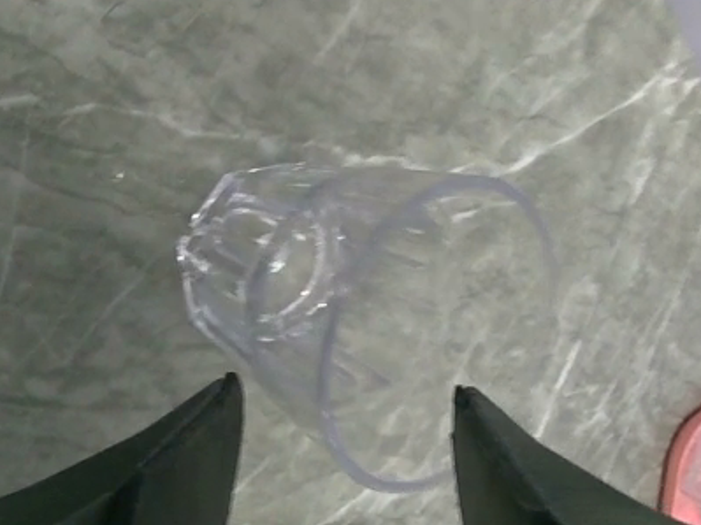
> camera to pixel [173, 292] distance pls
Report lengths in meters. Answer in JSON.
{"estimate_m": 0.22}
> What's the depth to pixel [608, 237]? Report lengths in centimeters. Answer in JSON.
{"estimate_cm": 38}
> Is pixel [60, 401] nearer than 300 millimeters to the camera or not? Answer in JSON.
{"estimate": true}
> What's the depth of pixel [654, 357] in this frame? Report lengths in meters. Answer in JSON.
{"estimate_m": 0.45}
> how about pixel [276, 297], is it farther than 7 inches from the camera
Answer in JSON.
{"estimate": true}
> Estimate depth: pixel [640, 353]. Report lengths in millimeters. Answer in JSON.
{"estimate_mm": 438}
